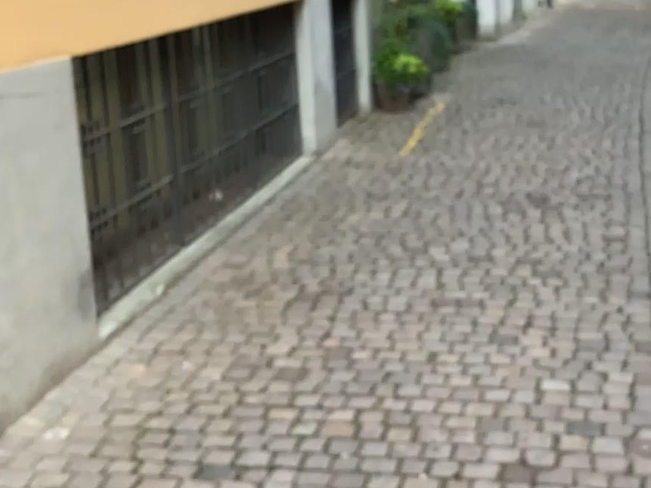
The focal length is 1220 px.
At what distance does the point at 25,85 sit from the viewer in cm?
380

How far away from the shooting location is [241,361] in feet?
13.8

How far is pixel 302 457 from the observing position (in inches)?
136

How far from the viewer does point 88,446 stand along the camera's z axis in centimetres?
360

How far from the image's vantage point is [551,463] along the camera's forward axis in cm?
334

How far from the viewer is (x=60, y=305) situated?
406 centimetres

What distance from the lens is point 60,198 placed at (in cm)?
406

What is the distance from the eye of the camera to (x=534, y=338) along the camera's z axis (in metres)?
4.29

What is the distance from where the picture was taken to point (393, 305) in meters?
4.71
